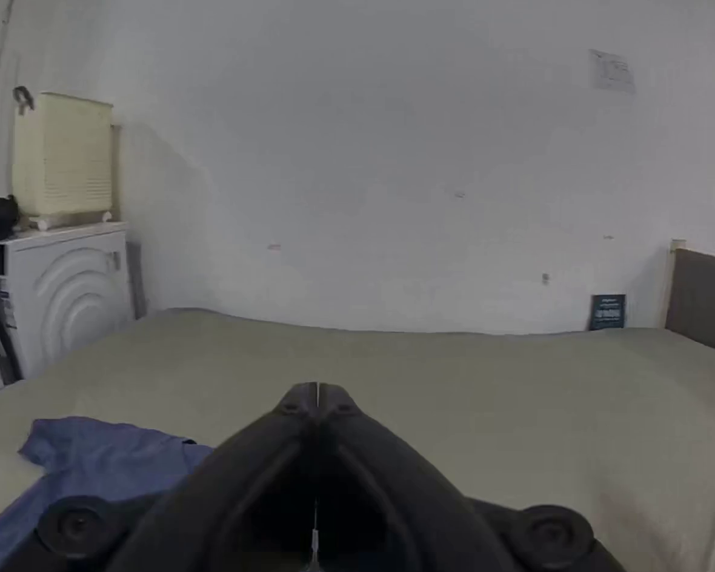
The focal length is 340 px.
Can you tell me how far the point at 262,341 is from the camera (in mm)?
1026

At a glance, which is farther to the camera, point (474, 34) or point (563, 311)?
point (563, 311)

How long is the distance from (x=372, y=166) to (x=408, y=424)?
806mm

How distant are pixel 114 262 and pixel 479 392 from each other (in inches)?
50.07

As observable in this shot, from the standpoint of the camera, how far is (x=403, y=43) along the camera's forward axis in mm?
974

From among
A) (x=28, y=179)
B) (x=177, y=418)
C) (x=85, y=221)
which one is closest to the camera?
(x=177, y=418)

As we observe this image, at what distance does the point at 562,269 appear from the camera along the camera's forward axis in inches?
44.23

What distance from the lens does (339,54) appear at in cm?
100.1

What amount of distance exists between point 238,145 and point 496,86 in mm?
946

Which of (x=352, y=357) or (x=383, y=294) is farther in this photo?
(x=383, y=294)

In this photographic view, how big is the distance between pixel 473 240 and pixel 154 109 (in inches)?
52.59

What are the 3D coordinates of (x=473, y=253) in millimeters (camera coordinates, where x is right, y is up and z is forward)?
(398, 104, 1137)

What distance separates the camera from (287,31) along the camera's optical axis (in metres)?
0.985

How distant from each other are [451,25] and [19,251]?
5.109 ft

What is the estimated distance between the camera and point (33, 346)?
0.687 metres

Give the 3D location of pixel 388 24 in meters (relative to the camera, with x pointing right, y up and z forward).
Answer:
(0.134, 0.897, 0.958)

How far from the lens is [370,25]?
0.963 m

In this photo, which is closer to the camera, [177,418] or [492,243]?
[177,418]

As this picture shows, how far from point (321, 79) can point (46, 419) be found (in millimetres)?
1251

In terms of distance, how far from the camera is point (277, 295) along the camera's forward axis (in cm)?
123.9

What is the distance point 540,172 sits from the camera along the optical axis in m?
1.051

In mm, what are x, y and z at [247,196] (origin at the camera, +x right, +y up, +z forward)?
(-394, 319, 1161)

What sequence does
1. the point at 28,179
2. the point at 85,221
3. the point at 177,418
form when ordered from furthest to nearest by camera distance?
the point at 85,221 → the point at 28,179 → the point at 177,418
